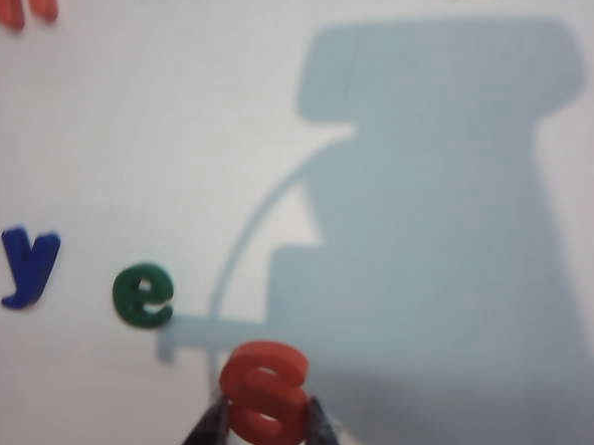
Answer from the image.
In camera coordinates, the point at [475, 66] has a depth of 14 cm.
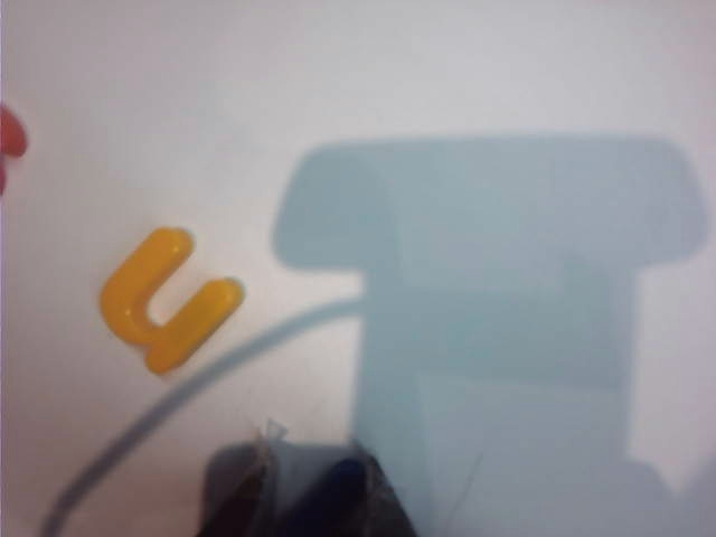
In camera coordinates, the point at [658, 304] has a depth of 10 cm.
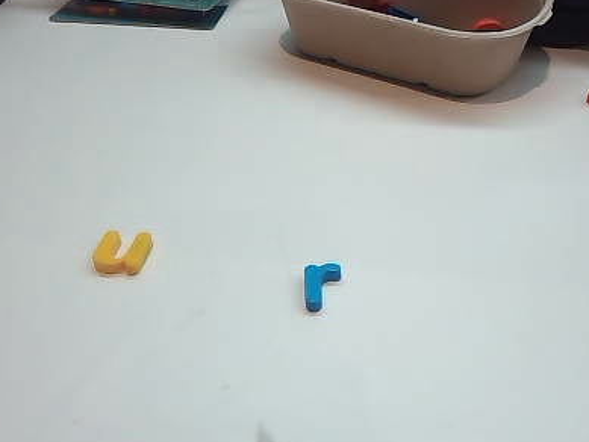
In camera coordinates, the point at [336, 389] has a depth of 26 cm.
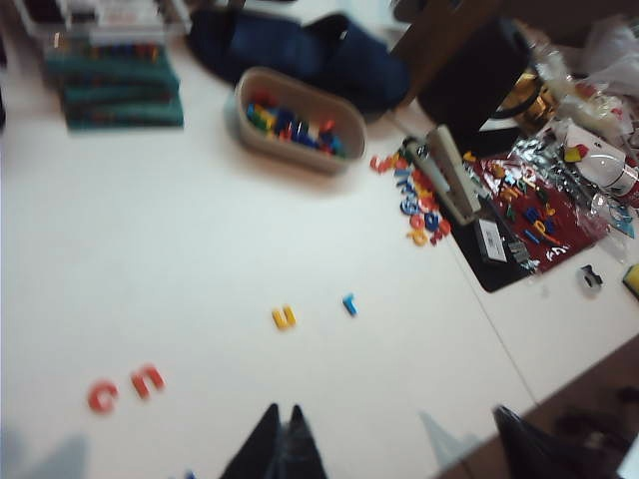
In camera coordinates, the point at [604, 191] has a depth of 98 cm.
